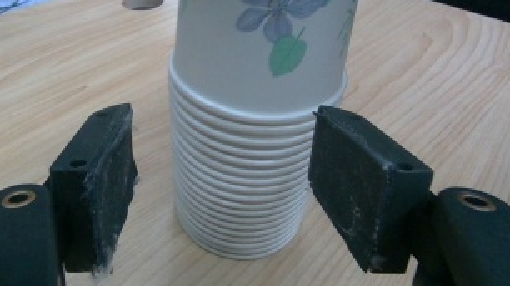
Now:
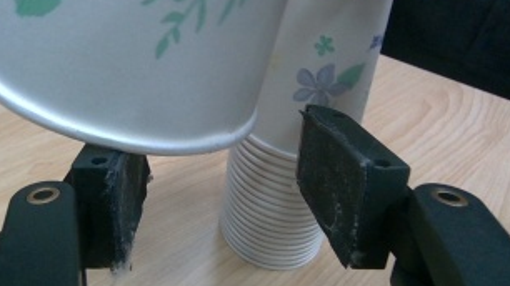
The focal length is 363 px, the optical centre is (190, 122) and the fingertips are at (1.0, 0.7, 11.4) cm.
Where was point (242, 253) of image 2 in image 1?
[201, 242]
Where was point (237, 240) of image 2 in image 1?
[195, 228]
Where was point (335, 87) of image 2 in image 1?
[300, 3]
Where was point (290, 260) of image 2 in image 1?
[261, 246]
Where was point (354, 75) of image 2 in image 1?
out of view
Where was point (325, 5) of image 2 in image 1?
out of view
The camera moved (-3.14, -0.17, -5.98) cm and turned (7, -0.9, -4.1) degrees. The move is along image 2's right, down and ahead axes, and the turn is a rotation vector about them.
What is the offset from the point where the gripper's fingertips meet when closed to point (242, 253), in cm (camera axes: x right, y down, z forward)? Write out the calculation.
In image 1: (201, 242)
Lens distortion: small
Corrected for the turn = (201, 242) rotated by (-7, 0.9, 4.1) degrees = (197, 294)
Disparity in x = 197 - 242 = -45 px
Pixels from centre = 197 - 190 = 7 px
Depth = (focal length · move right - pixels from centre · move ahead) / disparity = (363 · (-3.14) - 7 · (-5.98)) / (-45) = (-1139.82 - (-41.86)) / (-45) = -1097.96 / (-45) = 24.4 cm
Right of the camera = (x - centre x) · depth / focal length = (242 - 190) · 24.4 / 363 = 3.5 cm
Down from the camera = (y - centre y) · depth / focal length = (253 - 122) · 24.4 / 363 = 8.8 cm
From the fingertips = (right, down, depth) - fingertips = (3.5, 8.8, 24.4) - (1.0, 0.7, 11.4) = (2.5, 8.1, 13.0) cm
If I closed now, would that point be between the fingertips? no
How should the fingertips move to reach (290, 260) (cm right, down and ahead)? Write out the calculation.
In image 1: (261, 246)
Lens distortion: small
Corrected for the turn = (261, 246) rotated by (-7, 0.9, 4.1) degrees = (260, 304)
Disparity in y = 304 - 260 = 44 px
Pixels from centre = 304 - 122 = 182 px
Depth = (focal length · move down - pixels from centre · move ahead) / disparity = (363 · (-0.17) - 182 · (-5.98)) / 44 = (-61.71 - (-1088.36)) / 44 = 1026.65 / 44 = 23.3 cm
Right of the camera = (x - centre x) · depth / focal length = (290 - 190) · 23.3 / 363 = 6.4 cm
Down from the camera = (y - centre y) · depth / focal length = (260 - 122) · 23.3 / 363 = 8.9 cm
From the fingertips = (right, down, depth) - fingertips = (6.4, 8.9, 23.3) - (1.0, 0.7, 11.4) = (5.4, 8.2, 11.9) cm
If I closed now, would that point be between the fingertips? no
